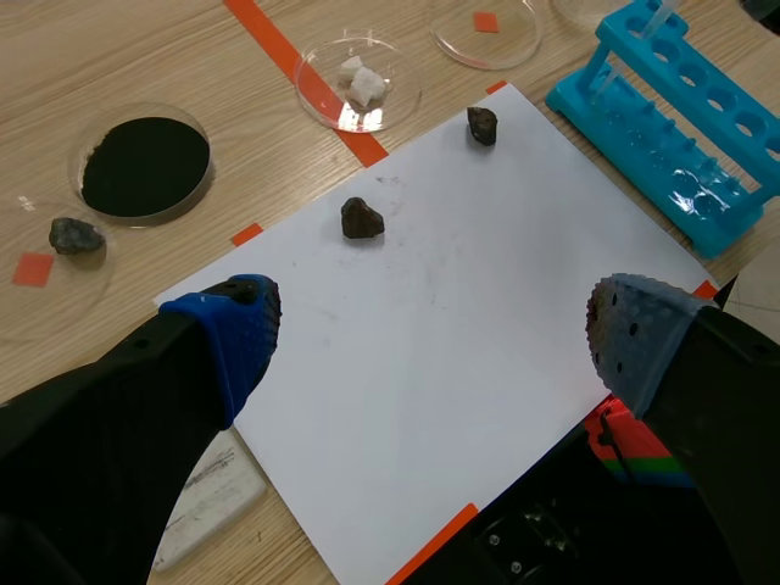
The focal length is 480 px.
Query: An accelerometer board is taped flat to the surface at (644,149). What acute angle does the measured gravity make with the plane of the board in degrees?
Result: 88 deg.
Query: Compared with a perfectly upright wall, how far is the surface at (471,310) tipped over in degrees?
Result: 89 deg.
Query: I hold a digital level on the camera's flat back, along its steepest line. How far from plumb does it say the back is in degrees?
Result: 68 deg.
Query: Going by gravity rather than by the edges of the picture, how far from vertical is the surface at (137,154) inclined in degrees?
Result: 89 deg.
